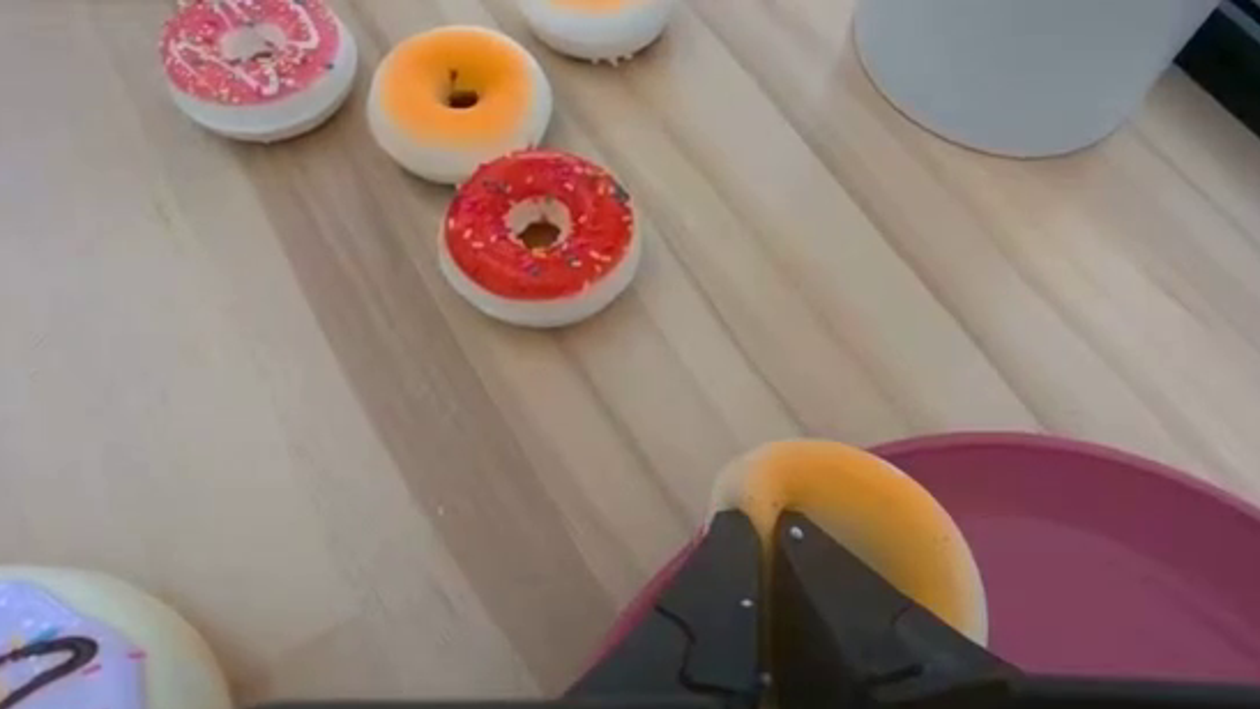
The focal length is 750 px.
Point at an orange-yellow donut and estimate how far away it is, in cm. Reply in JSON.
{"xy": [459, 88], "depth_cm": 20.3}
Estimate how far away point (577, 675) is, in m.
0.159
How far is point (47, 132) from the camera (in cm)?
20.6
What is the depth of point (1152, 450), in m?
0.189
